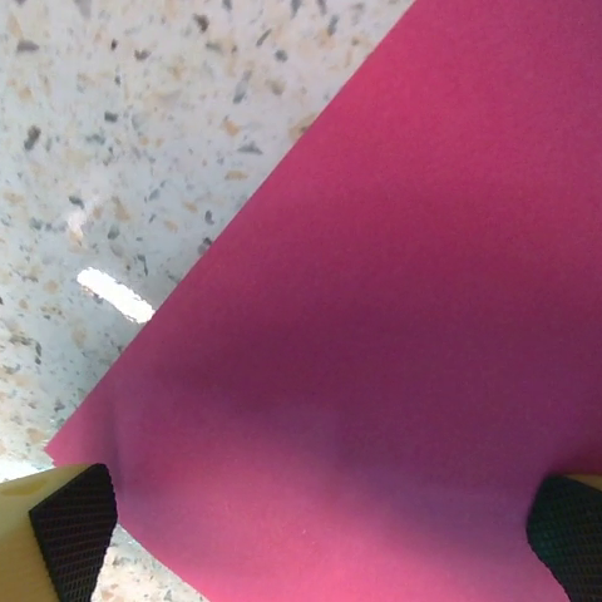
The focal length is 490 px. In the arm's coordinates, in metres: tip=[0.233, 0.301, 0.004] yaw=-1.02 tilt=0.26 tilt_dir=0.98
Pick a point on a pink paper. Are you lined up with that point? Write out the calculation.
Pink paper: at (460, 304)
Going straight down, the gripper lands at: (331, 488)
Offset right in the image ≈ 0.023 m
Offset up in the image ≈ 0.037 m
Image right, in the arm's axes = (cos(yaw), sin(yaw)) = (cos(-1.02), sin(-1.02)) = (0.523, -0.852)
Image up, in the arm's axes = (-sin(yaw), cos(yaw)) = (0.852, 0.523)
Move = offset right * image right + offset up * image up = 0.023 * (0.523, -0.852) + 0.037 * (0.852, 0.523) = (0.044, 0.000) m
Target = tip + move = (0.233, 0.301) + (0.044, 0.000) = (0.277, 0.301) m
Distance to move = sqrt(0.044^2 + 0.000^2) = 0.044 m
Lined up (within 0.02 m)? 0.044 >= 0.02, so no
